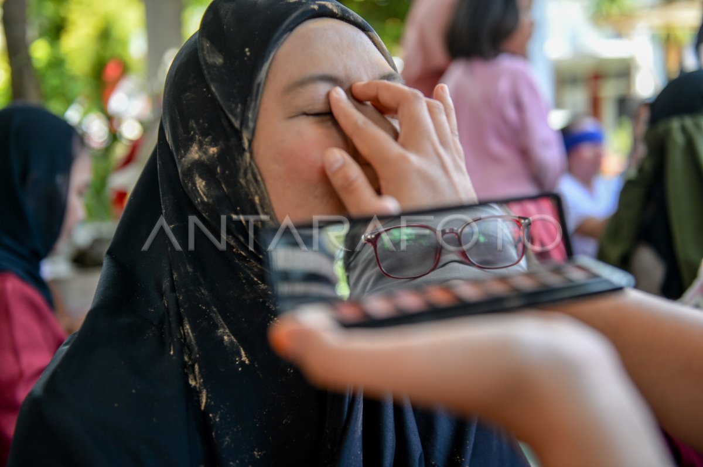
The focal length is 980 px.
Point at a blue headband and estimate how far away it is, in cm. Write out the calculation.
Pixel: (583, 138)
Opposite edges: (563, 143), (602, 133)
Size in pixels = sqrt((602 - 563)**2 + (143 - 133)**2) = 40 px
True size ~ 15.6 cm
Distance = focal length * true size / size in pixels = 980 * 15.6 / 40 = 382.2 cm
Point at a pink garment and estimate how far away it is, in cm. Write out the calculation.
Pixel: (504, 127)
Opposite edges: (477, 59), (531, 193)
Size in pixels = sqrt((531 - 477)**2 + (193 - 59)**2) = 144 px
True size ~ 40.1 cm
Distance = focal length * true size / size in pixels = 980 * 40.1 / 144 = 272.9 cm
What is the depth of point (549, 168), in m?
2.686
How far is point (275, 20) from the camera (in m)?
1.519
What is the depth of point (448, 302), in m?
1.139
